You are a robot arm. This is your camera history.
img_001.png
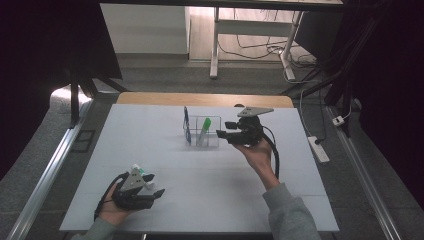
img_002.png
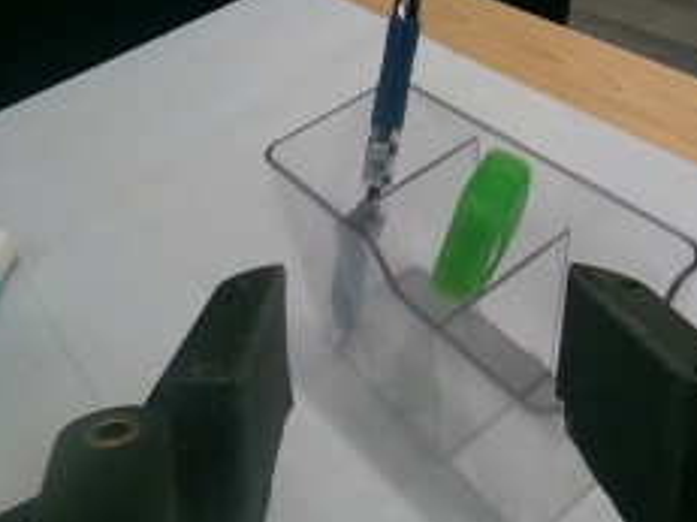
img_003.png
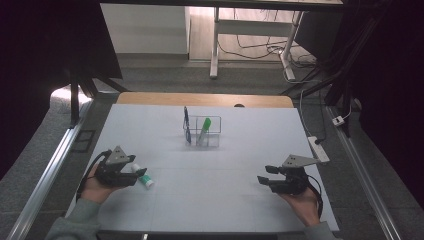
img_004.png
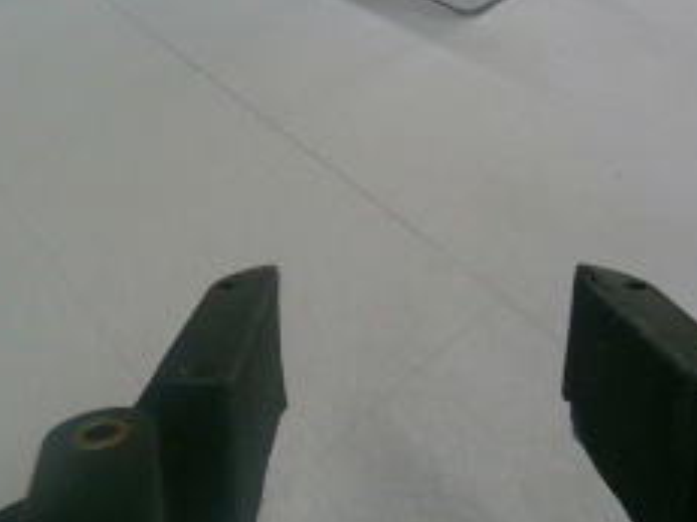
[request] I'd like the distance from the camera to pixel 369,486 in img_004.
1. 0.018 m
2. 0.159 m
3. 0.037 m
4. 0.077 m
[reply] 2
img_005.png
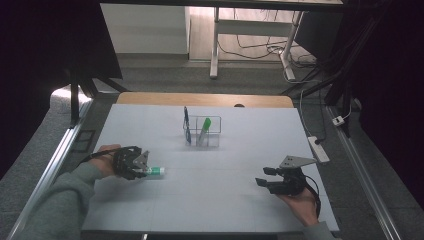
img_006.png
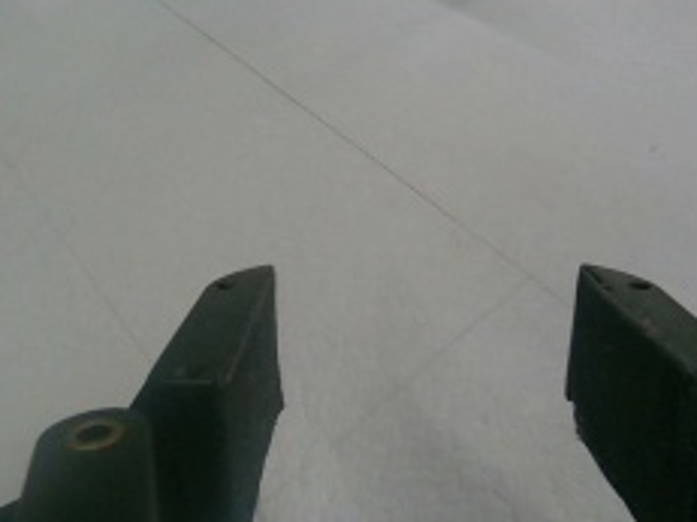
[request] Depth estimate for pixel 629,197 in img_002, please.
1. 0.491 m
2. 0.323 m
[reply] 2
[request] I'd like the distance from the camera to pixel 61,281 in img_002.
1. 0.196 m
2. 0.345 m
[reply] 2
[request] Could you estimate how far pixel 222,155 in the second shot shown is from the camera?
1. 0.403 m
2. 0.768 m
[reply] 1
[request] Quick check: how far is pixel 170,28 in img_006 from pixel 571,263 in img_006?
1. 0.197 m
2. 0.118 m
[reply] 1
